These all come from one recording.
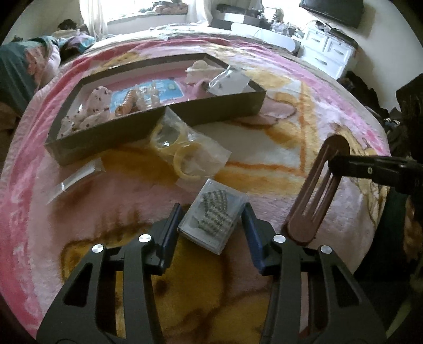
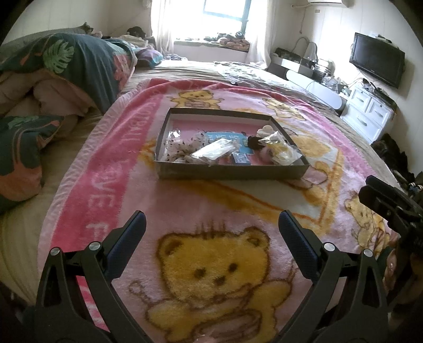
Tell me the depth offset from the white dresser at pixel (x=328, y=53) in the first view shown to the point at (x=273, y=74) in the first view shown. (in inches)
-21.8

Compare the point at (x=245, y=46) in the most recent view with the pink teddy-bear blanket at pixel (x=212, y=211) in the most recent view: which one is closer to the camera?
pink teddy-bear blanket at pixel (x=212, y=211) in the most recent view

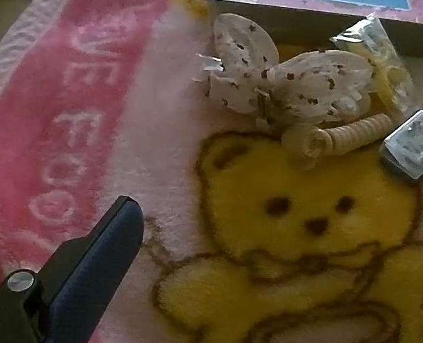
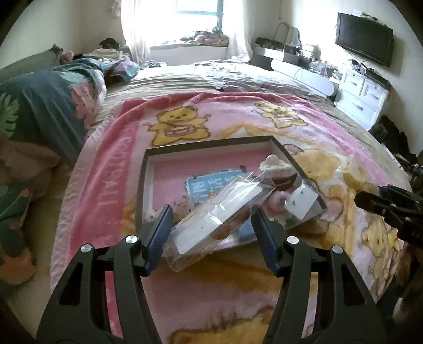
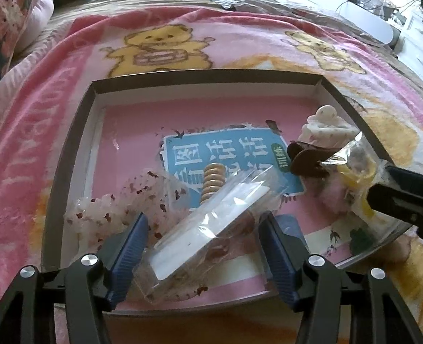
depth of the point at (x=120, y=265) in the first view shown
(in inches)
2.4

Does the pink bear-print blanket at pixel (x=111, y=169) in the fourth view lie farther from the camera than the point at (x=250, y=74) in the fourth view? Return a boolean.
false

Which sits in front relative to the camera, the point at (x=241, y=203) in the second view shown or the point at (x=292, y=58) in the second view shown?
point at (x=241, y=203) in the second view shown

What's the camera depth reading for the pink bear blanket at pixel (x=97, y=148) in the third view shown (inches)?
10.3

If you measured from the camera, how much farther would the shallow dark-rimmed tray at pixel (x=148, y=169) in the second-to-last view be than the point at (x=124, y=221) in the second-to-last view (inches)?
2.8

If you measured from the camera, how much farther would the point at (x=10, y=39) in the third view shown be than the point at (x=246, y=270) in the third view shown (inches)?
4.5

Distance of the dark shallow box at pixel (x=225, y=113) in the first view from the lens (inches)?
8.0

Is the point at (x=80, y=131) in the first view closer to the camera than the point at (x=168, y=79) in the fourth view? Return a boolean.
true

